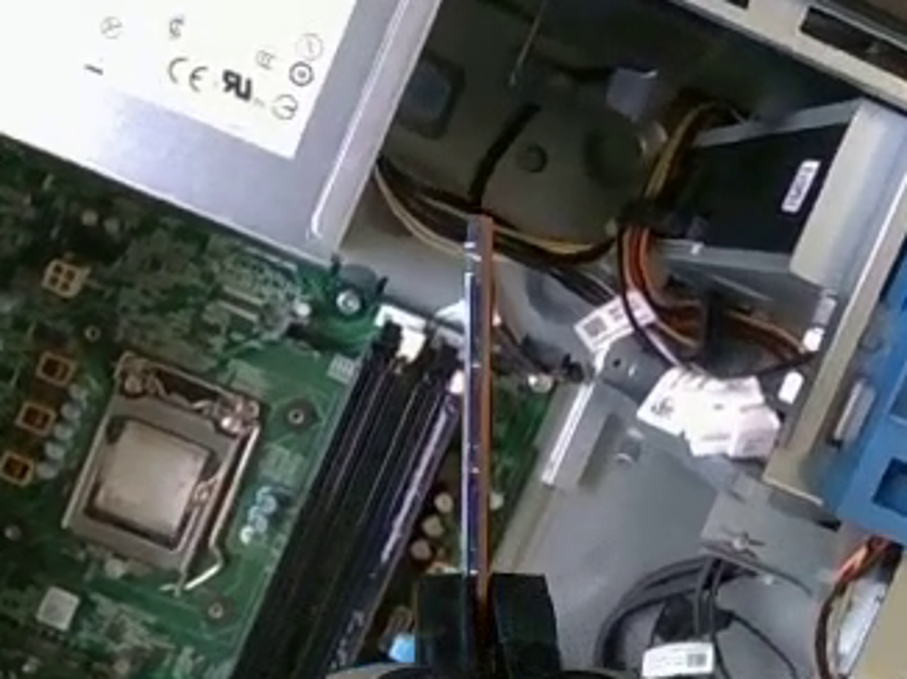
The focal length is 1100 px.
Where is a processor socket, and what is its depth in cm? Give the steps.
Pixel: (173, 443)
Edge pixels: (132, 556), (193, 380)
Apparent size = sqrt((193 - 132)^2 + (556 - 380)^2) = 186 px
Actual size ≈ 6.5 cm
Distance = focal length * actual size / apparent size = 1100 * 6.5 / 186 = 38.4 cm
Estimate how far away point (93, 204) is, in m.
0.371
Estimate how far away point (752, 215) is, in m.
0.273
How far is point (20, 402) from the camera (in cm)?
37.6
